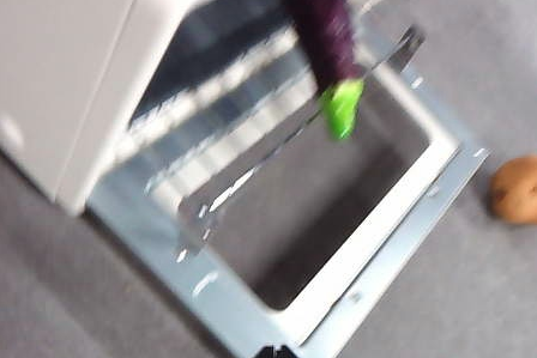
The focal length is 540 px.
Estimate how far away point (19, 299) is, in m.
0.294
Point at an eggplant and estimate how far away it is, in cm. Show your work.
Pixel: (319, 24)
Edges: (305, 54), (353, 35)
Size in pixels = sqrt((353 - 305)^2 + (54 - 35)^2) = 52 px
Physical size ≈ 3.0 cm
Distance from the camera = focal length * physical size / size in pixels = 540 * 3.0 / 52 = 31.2 cm
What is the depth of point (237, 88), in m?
0.367
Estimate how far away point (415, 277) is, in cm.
43.8
